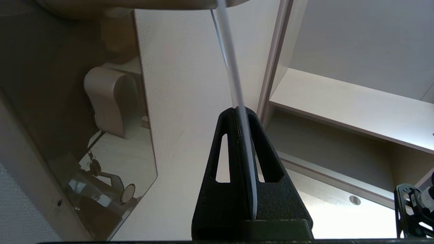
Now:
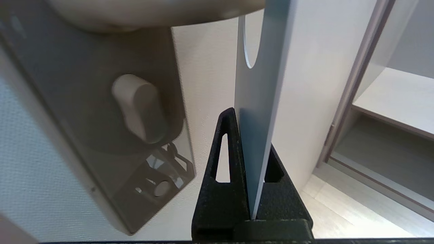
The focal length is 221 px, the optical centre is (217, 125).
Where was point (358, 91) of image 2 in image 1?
[272, 88]
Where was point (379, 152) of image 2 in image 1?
[293, 139]
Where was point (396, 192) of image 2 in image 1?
[309, 169]
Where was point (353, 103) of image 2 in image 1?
[269, 99]
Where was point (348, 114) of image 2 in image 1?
[266, 109]
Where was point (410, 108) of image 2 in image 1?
[310, 100]
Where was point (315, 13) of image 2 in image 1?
[240, 17]
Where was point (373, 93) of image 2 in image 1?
[283, 89]
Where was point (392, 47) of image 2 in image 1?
[291, 52]
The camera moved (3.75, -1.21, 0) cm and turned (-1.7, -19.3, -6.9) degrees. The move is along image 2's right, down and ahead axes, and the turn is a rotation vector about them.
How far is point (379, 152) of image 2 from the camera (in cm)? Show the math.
Match in image 1: (293, 139)
Lens distortion: small
With the camera's turn undone = (293, 139) rotated by (1.7, 19.3, 6.9) degrees = (388, 150)
Disparity in x = 388 - 379 = 9 px, too small to triangulate
Estimated depth ≈ 113.8 cm
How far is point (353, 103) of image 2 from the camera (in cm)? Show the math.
Match in image 1: (269, 99)
Lens distortion: small
With the camera's turn undone = (269, 99) rotated by (1.7, 19.3, 6.9) degrees = (362, 100)
Disparity in x = 362 - 353 = 9 px, too small to triangulate
Estimated depth ≈ 93.4 cm
